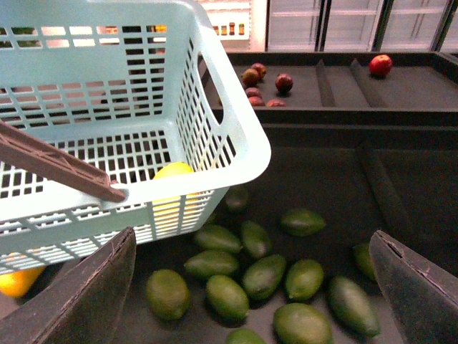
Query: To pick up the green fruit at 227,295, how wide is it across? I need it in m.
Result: Close to 0.049 m.
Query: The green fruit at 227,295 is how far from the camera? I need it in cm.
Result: Depth: 40.1 cm.
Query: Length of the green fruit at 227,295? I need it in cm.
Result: Around 7.3 cm long.
